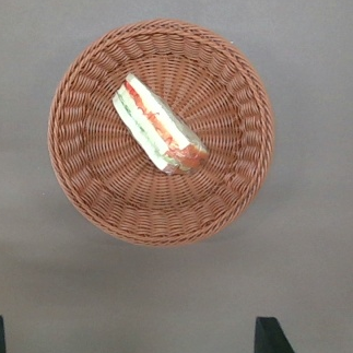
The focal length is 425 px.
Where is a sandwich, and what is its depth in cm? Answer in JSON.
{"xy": [160, 125], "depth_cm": 49.7}
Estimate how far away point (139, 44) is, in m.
0.543
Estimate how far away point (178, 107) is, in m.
0.575
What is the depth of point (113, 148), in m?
0.598
